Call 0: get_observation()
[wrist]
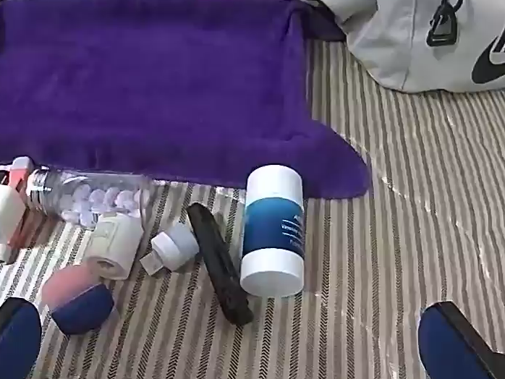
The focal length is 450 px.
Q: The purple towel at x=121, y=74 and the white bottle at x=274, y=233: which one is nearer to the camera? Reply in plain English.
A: The white bottle is closer.
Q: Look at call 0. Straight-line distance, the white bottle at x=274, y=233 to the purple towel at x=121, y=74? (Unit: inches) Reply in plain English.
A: Roughly 9 inches.
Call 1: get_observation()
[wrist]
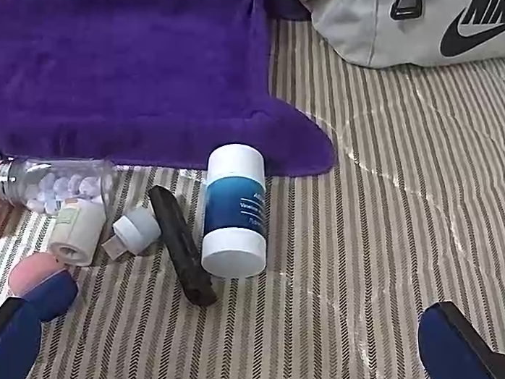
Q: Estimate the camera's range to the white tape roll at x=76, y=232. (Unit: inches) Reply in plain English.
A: About 10 inches.
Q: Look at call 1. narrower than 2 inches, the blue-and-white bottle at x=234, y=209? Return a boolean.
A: True
